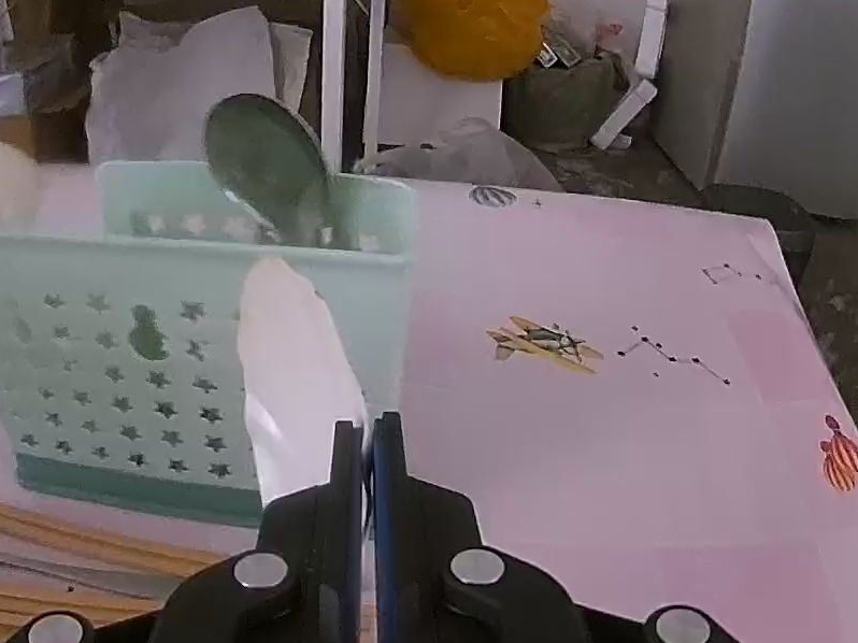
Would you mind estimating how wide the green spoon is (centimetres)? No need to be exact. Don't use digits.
Four centimetres
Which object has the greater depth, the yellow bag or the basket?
The yellow bag
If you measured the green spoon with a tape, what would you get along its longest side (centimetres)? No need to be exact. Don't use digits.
Six centimetres
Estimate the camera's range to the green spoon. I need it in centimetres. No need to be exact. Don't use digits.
Twenty-three centimetres
